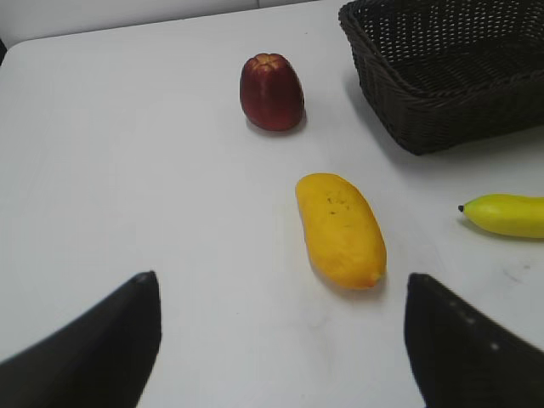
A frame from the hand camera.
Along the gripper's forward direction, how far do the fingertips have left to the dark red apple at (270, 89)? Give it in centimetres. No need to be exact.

35

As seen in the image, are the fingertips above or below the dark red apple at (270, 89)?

below

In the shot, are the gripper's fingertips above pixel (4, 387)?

yes

